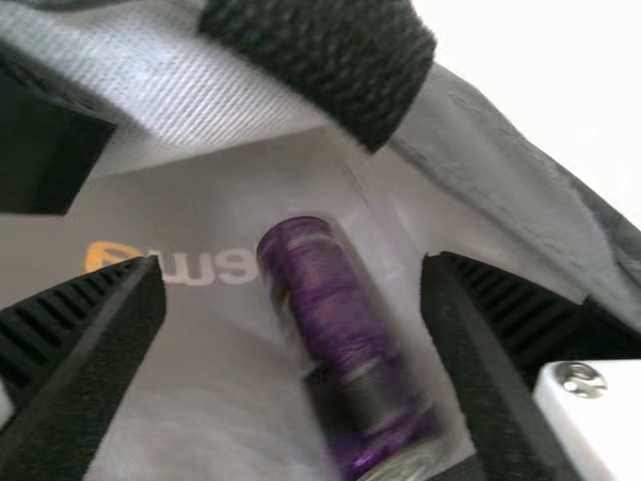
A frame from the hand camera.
Question: Give me the range from the camera to point (58, 151). Measure in centimeters. A rough figure will do. Digits only.
Answer: 7

Question: distance from camera to point (77, 342), in centimeters? A rough figure will do. Digits only.
Answer: 8

Question: What's farther from the viewpoint: point (578, 348) or point (514, 92)?
Answer: point (514, 92)

Question: Checking: how far is point (536, 463) from my camera right now, in centimeters? A rough figure will do. Digits only.
Answer: 6

Question: What's the distance to point (510, 36) from the camera position, in centimeters? A rough figure will do. Digits only.
Answer: 27

Question: Length of the straight line joining point (536, 463) and point (58, 151), in centimeters? A rough figure will do. Digits only.
Answer: 10

Question: Distance of point (98, 121) relative to point (510, 36), in centimeters? A rough figure will do. Digits only.
Answer: 28

